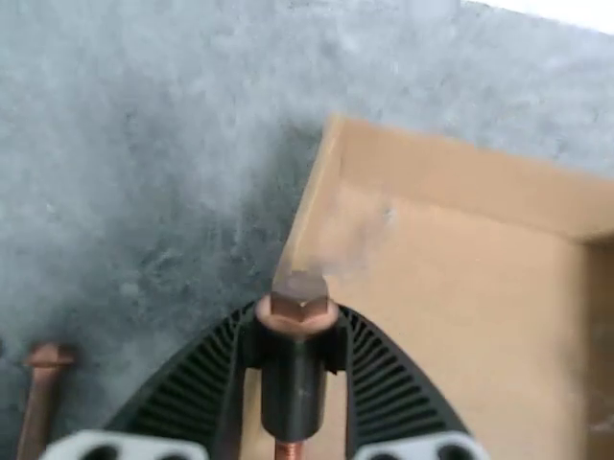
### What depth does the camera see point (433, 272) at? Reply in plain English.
I'd say 20.1cm.

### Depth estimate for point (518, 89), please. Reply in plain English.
Maybe 25.5cm.

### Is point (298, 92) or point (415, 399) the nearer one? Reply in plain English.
Point (415, 399) is in front.

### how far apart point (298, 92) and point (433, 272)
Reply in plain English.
My estimate is 12.4cm.

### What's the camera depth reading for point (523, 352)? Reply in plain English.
About 18.9cm from the camera.

